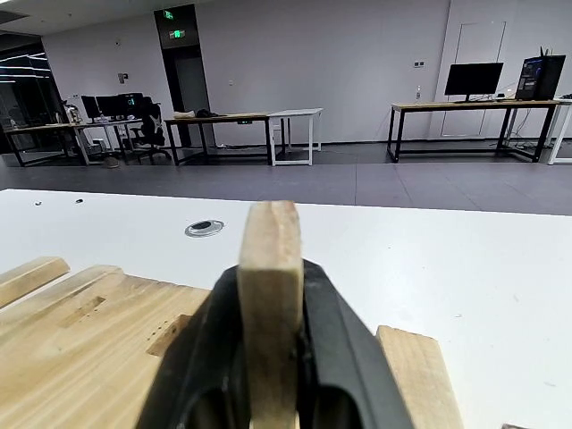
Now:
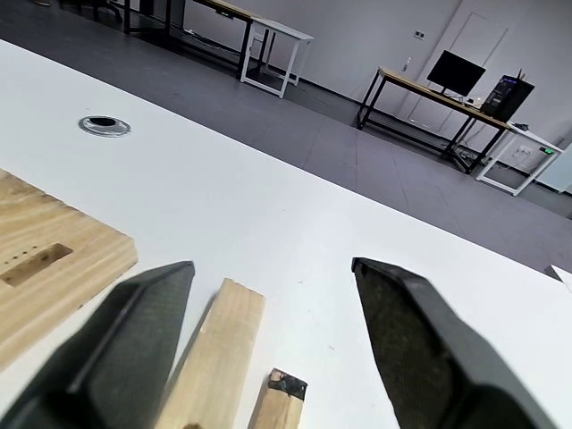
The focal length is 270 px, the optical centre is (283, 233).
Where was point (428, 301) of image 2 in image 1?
on the gripper
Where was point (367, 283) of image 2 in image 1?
on the gripper
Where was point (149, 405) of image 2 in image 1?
on the gripper
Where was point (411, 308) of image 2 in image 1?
on the gripper
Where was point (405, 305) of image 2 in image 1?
on the gripper
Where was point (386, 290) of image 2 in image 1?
on the gripper
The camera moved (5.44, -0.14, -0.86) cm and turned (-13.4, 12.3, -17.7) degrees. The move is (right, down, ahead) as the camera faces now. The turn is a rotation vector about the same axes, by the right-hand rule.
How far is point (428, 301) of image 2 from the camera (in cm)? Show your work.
In image 1: it moves with the camera, so can't triangulate
Depth ~ 6.3 cm
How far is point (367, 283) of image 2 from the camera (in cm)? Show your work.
In image 1: it moves with the camera, so can't triangulate
Depth ~ 8.9 cm
